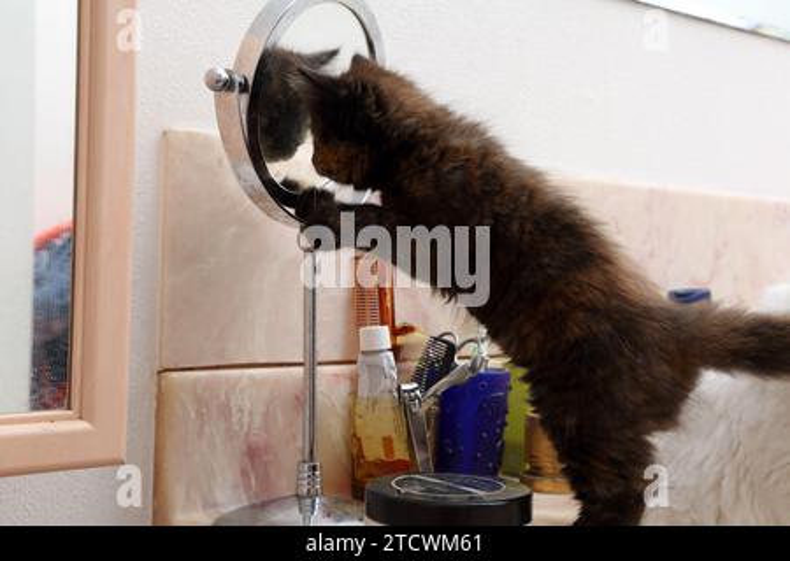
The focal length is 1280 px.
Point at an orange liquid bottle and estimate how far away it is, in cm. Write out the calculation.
Position in the image: (378, 414)
Endpoints: (362, 497), (378, 326)
Span in the image = √((378 - 362)² + (497 - 326)²) = 172 px
Actual span ≈ 13.9 cm
Distance = focal length × actual span / span in the image = 1280 × 13.9 / 172 = 103.4 cm
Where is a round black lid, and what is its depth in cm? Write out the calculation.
Position in the image: (448, 502)
Endpoints: (366, 498), (531, 504)
Span in the image = √((531 - 366)² + (504 - 498)²) = 165 px
Actual span ≈ 11.5 cm
Distance = focal length × actual span / span in the image = 1280 × 11.5 / 165 = 89.2 cm
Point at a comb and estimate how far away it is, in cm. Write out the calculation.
Position in the image: (374, 295)
Endpoints: (367, 256), (394, 347)
Span in the image = √((394 - 367)² + (347 - 256)²) = 95 px
Actual span ≈ 8.0 cm
Distance = focal length × actual span / span in the image = 1280 × 8.0 / 95 = 107.8 cm
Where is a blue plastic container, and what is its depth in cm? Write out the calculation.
Position in the image: (474, 425)
Endpoints: (459, 472), (490, 370)
Span in the image = √((490 - 459)² + (472 - 370)²) = 107 px
Actual span ≈ 8.9 cm
Distance = focal length × actual span / span in the image = 1280 × 8.9 / 107 = 106.5 cm
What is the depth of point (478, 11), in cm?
119.5
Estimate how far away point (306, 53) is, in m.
0.99
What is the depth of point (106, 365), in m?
0.90
